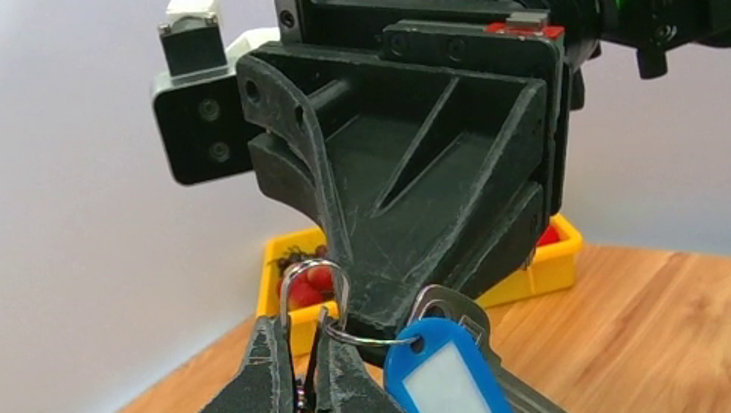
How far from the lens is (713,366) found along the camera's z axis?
0.58 m

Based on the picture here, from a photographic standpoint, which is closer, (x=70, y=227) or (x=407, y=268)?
(x=407, y=268)

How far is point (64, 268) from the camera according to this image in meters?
0.72

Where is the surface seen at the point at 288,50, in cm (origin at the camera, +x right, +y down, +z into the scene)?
(-2.5, -4.9, 21.1)

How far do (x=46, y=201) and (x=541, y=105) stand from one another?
0.66 meters

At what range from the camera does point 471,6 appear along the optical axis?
190mm

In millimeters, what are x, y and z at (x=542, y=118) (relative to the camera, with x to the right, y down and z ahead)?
(44, -22, 169)

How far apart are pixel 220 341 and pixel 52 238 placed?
25.0cm

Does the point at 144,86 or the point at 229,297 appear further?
the point at 229,297

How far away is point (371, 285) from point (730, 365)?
554 mm

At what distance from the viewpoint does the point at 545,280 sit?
73.8 cm

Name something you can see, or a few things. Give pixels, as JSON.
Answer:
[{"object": "small ring", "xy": [312, 289]}]

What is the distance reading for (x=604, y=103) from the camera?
2.726ft

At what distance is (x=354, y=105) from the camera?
0.20 m

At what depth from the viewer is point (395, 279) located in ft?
0.45

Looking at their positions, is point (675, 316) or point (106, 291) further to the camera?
point (106, 291)

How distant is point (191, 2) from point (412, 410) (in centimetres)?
19.8

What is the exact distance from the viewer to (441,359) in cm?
12.4
